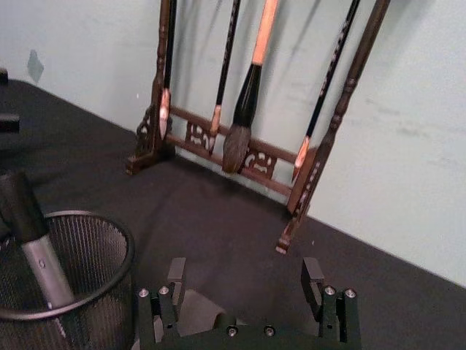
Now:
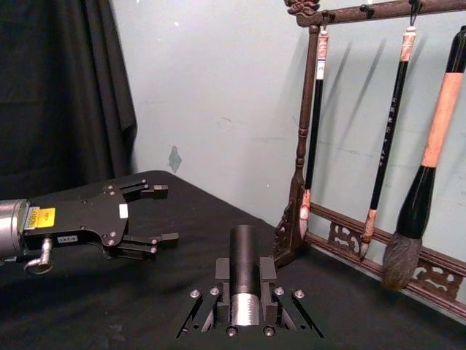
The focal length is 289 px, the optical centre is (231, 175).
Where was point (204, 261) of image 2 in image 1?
[63, 162]
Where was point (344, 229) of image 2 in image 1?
[198, 127]
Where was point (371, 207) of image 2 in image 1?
[217, 103]
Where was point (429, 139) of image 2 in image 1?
[258, 38]
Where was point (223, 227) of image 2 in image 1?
[90, 135]
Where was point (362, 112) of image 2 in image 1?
[220, 20]
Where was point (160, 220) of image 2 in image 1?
hidden
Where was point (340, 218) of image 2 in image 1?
[193, 117]
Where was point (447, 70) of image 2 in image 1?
out of view
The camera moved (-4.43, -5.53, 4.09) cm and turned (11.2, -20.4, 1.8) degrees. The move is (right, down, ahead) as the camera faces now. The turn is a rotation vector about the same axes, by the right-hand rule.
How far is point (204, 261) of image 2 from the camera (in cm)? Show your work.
Same point in image 1: (63, 162)
Lens distortion: small
Without the rotation = (63, 162) rotated by (-11.2, 20.4, -1.8) degrees = (181, 221)
Disparity in y = 221 − 261 = -40 px
Pixels from centre = 221 − 175 = 46 px
Depth = (focal length × move down − pixels from centre × move ahead) / disparity = (289 × (-5.53) − 46 × 4.09) / (-40) = (-1598.17 − 188.14) / (-40) = -1786.31 / (-40) = 44.7 cm
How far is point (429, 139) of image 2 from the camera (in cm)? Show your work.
Same point in image 1: (258, 38)
Lens distortion: small
Without the rotation = (258, 38) rotated by (-11.2, 20.4, -1.8) degrees = (360, 90)
Disparity in x = 360 − 429 = -69 px
Pixels from centre = 360 − 231 = 129 px
Depth = (focal length × move right − pixels from centre × move ahead) / disparity = (289 × (-4.43) − 129 × 4.09) / (-69) = (-1280.27 − 527.61) / (-69) = -1807.88 / (-69) = 26.2 cm
